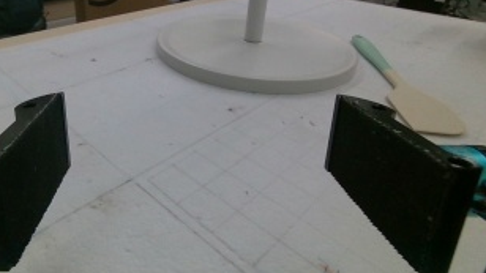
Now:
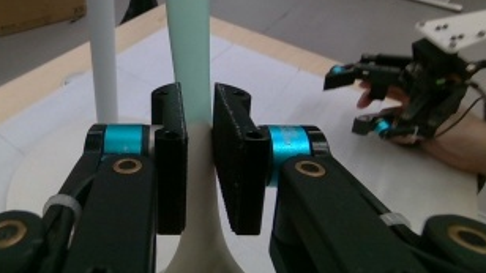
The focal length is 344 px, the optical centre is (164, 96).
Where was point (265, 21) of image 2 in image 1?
hidden
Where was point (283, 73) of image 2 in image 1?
[404, 14]
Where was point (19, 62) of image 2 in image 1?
hidden
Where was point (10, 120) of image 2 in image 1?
[146, 17]
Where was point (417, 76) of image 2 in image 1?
out of view
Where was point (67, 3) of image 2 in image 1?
hidden
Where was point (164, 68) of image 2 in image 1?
[280, 6]
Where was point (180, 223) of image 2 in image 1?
on the gripper
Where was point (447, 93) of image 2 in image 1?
out of view
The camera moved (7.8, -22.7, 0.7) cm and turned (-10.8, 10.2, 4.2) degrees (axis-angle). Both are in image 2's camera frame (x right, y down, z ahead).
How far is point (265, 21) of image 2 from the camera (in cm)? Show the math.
In image 1: hidden, so can't triangulate
Depth by eye ≈ 225.0 cm
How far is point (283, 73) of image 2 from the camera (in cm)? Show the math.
In image 1: (404, 14)
Lens distortion: small
With the camera's turn undone = (404, 14) rotated by (10.8, -10.2, -4.2) degrees = (326, -61)
Shift in y = -61 - 73 = -134 px
Pixels from centre = -61 - 96 = -157 px
Depth = (focal length × move down - pixels from centre × move ahead) / shift = (344 × (-22.7) - (-157) × 0.7) / (-134) = (-7808.8 - (-109.9)) / (-134) = -7698.9 / (-134) = 57.5 cm
